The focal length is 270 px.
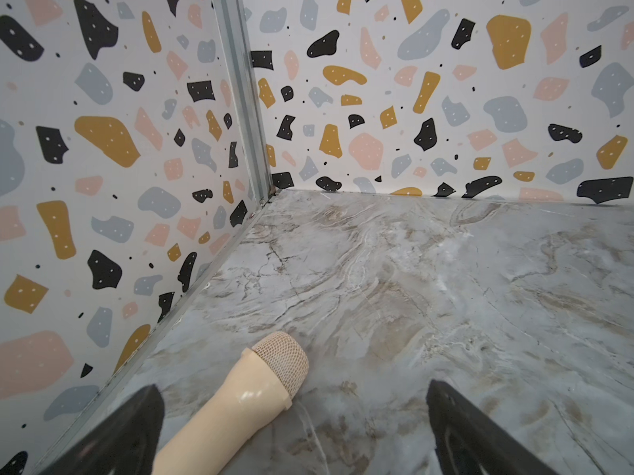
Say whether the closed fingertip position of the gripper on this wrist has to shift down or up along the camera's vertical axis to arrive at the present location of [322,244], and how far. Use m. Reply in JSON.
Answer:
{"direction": "up", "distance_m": 0.045}

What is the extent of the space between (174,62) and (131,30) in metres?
0.057

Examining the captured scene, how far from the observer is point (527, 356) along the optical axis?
0.730ft

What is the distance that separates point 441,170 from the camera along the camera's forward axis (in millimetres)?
454

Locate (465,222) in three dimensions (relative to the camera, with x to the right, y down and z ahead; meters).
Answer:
(0.198, -0.019, 0.378)

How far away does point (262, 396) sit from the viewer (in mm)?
168

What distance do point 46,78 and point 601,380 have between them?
482 mm

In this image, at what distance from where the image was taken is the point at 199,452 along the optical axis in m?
0.150

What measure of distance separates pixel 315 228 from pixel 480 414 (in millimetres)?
321

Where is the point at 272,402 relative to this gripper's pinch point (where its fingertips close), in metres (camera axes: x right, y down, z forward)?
(-0.022, 0.048, 0.077)

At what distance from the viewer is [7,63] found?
0.186m

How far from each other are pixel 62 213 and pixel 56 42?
134 millimetres

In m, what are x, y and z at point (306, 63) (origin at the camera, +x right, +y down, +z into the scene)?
(-0.018, -0.250, 0.418)

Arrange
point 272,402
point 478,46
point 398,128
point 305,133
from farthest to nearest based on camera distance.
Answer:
1. point 305,133
2. point 398,128
3. point 478,46
4. point 272,402

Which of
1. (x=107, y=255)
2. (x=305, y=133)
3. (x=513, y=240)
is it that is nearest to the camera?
(x=107, y=255)

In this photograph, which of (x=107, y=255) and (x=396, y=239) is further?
(x=396, y=239)

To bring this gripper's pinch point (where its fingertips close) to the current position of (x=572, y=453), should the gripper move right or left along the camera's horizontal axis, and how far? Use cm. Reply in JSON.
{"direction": "right", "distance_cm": 16.3}

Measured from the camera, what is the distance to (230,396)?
0.545ft

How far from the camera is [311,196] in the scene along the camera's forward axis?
0.470 metres

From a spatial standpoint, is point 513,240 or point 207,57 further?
point 207,57

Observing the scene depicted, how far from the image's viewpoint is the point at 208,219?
15.97 inches

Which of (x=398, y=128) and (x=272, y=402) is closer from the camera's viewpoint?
(x=272, y=402)

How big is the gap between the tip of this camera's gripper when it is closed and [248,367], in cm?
9.4

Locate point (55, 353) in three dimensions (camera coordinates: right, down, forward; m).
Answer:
(-0.237, 0.098, 0.221)

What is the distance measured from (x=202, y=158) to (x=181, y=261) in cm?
14.4

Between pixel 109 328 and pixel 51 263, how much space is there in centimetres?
8.7

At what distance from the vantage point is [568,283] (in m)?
0.282
